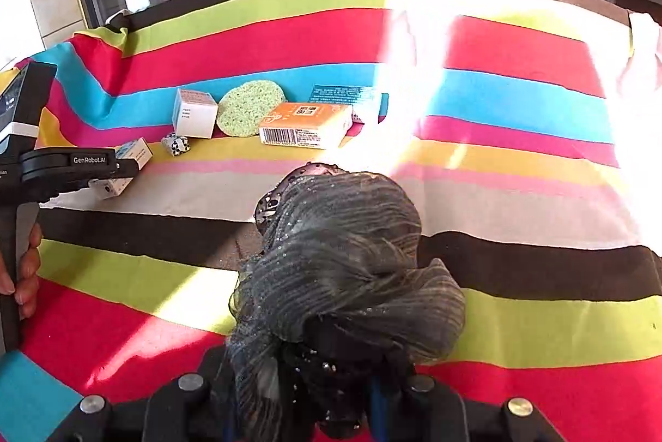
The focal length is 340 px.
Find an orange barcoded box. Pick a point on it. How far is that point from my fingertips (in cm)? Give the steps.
Where the fingertips would meet: at (309, 327), depth ≈ 12.9 cm
Orange barcoded box: at (321, 126), depth ≈ 27.7 cm
Forward = object depth - fingertip depth = 27.7 - 12.9 = 14.8 cm
Right of the fingertips ≈ 1.2 cm
Down from the fingertips ≈ -12.9 cm
Total distance = √(forward² + right² + down²) = √(14.8² + 1.2² + (-12.9)²) = 19.7 cm
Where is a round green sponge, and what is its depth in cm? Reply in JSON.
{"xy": [251, 101], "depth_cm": 33.7}
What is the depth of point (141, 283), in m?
0.206
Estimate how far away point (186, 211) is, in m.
0.256
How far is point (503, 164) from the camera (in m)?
0.248
